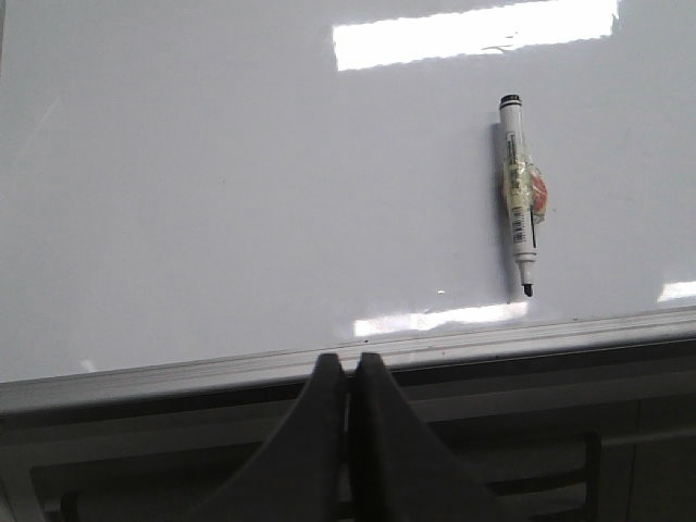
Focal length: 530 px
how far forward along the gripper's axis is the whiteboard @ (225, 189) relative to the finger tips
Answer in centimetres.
25.5 cm

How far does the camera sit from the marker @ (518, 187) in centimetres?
34.5 cm

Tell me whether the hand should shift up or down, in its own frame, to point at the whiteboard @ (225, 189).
down

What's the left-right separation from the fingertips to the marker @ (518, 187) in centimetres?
right by 11.2 cm

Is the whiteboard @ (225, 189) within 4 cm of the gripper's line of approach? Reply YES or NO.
NO

